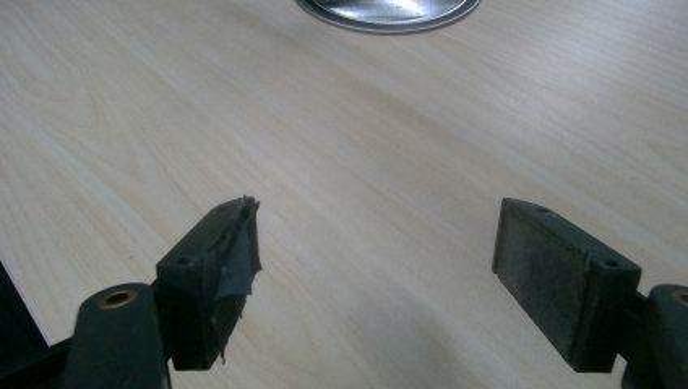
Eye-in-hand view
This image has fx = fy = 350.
Which is nearer to us in this shot, the spot at pixel <275, 324> or the spot at pixel <270, 183>?
It looks like the spot at pixel <275, 324> is nearer.
the depth at the spot at pixel <249, 62>?
It's roughly 22.1 cm from the lens.
Could you check which is nearer to the camera, the spot at pixel <343, 281> or the spot at pixel <281, 54>?
It looks like the spot at pixel <343, 281> is nearer.
Estimate, in the real 3D scene, the distance from the spot at pixel <281, 54> to the spot at pixel <249, 62>.
My estimate is 2.1 cm.
How distant is the spot at pixel <520, 133> from the spot at pixel <270, 183>?
Around 13.2 cm.
What distance separates the spot at pixel <275, 324> from the spot at pixel <458, 218>?
approx 9.0 cm
